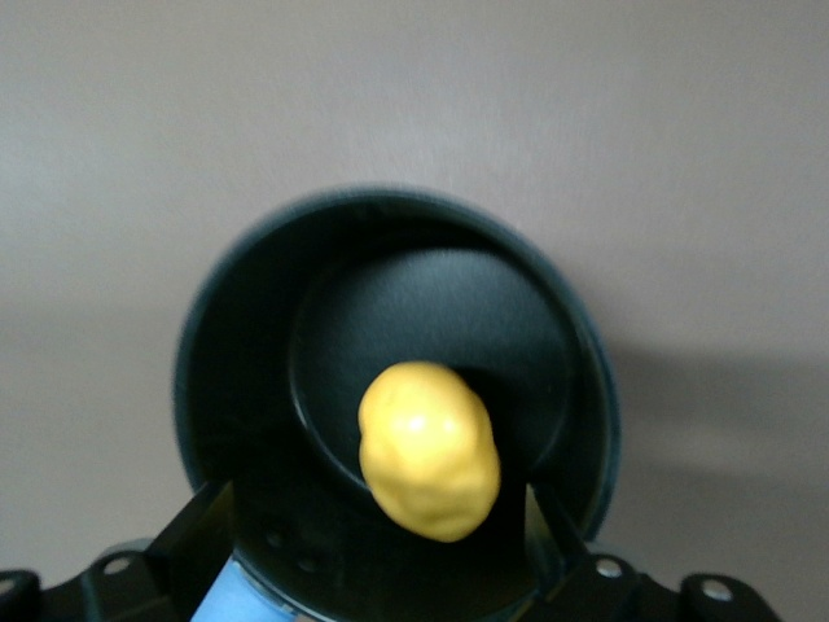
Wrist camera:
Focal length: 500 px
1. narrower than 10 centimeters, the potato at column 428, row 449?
Yes.
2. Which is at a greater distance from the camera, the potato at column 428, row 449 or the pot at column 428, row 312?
The pot is deeper.
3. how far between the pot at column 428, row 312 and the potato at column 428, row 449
The distance is about 2.8 inches.
